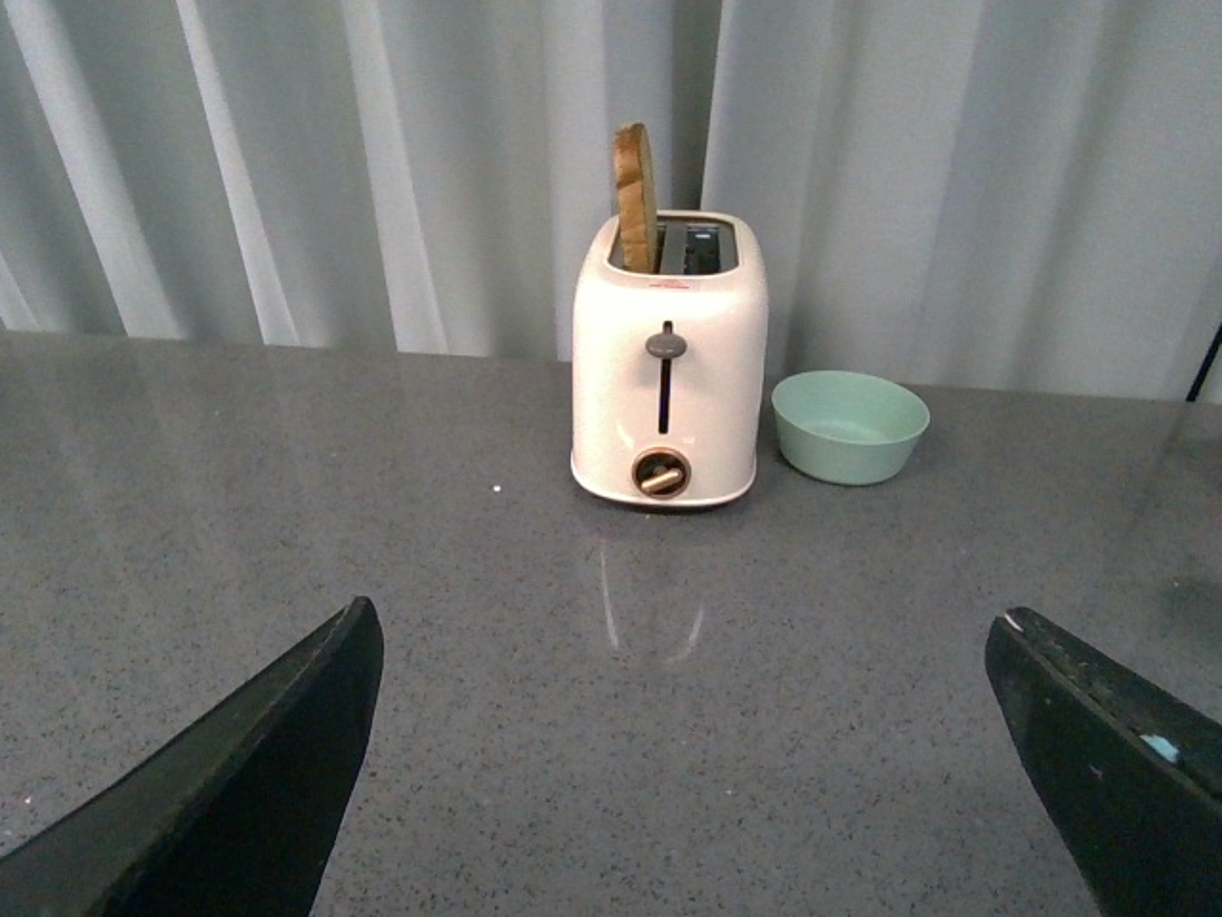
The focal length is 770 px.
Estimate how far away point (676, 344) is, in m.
0.449
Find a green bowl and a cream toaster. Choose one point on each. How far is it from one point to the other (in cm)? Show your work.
Green bowl: pixel (833, 411), depth: about 65.0 cm
Cream toaster: pixel (669, 342), depth: about 44.8 cm
Difference across the image: about 15.8 cm
Depth difference = 65.0 - 44.8 = 20.2 cm
Distance = sqrt(difference across the image^2 + depth difference^2) = sqrt(15.8^2 + 20.2^2) = 25.6 cm
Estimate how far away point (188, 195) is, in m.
0.746
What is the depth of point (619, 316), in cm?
46.4
